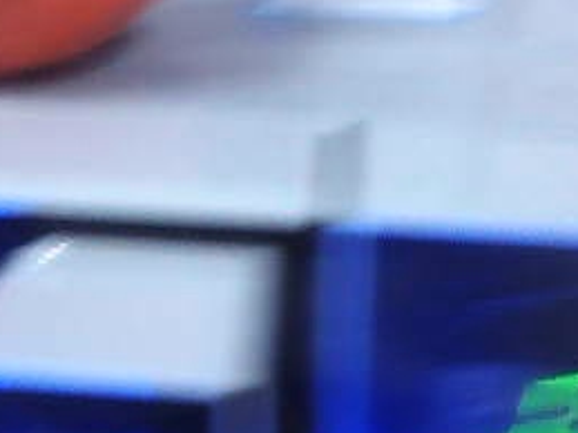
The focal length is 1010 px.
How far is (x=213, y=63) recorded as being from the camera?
0.185m

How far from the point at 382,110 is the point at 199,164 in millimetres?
36

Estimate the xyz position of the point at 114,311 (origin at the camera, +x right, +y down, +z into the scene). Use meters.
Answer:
(-0.020, 0.011, 0.117)

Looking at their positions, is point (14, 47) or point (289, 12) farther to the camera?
point (289, 12)

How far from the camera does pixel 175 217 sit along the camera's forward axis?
0.427ft

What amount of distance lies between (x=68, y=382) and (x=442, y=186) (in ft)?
0.194

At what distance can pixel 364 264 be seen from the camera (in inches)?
5.23

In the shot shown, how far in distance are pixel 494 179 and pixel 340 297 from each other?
0.026 m

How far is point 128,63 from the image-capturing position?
0.184 metres

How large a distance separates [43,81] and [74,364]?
0.258 ft

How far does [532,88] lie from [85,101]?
74 mm

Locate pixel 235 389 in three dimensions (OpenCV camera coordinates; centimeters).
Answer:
(-0.6, 1.8, 10.6)

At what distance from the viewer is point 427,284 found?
0.133 m

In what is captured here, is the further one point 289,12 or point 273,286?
point 289,12

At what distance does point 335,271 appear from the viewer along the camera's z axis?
133 mm

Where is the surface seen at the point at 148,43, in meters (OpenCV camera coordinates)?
(-0.027, -0.033, 0.196)

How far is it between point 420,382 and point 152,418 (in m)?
0.047

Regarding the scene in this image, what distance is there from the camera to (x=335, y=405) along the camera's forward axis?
0.142m

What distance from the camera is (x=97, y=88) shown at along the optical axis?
0.171m

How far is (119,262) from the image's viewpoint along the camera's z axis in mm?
127
